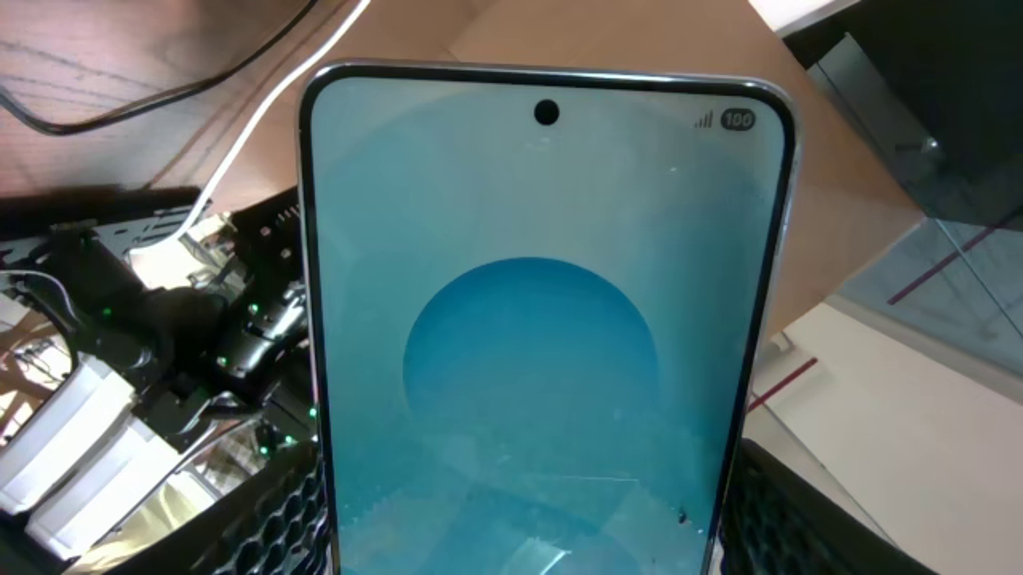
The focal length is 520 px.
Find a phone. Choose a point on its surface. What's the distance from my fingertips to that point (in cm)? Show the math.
Where the fingertips would meet: at (510, 471), depth ≈ 9.5 cm
Phone: at (545, 205), depth ≈ 8.0 cm
Ahead = object depth − fingertip depth = 8.0 − 9.5 = -1.5 cm
Right of the fingertips ≈ 0.6 cm
Down from the fingertips ≈ -4.6 cm
Total distance = √(ahead² + right² + down²) = √((-1.5)² + 0.6² + (-4.6)²) = 4.9 cm
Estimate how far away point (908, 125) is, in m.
0.901
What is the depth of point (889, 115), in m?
0.901
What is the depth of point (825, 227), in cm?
91.4
